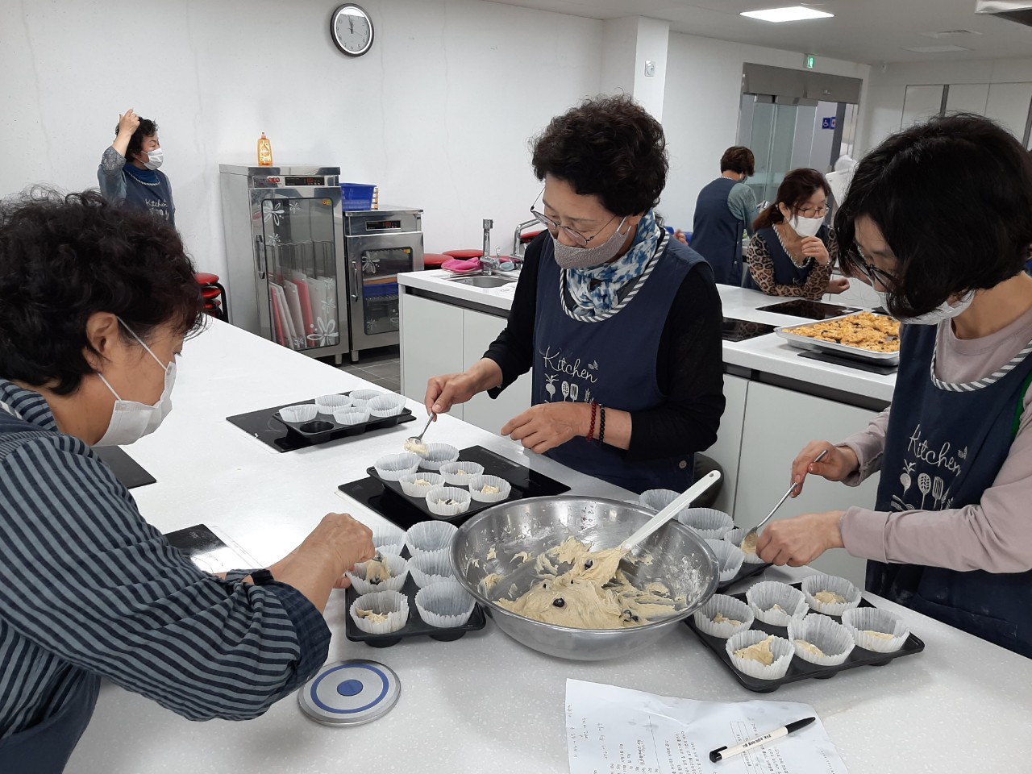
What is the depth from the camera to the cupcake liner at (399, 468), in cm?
148.7
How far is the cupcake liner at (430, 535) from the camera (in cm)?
121.2
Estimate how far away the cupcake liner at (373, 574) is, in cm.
111.0
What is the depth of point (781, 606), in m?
1.024
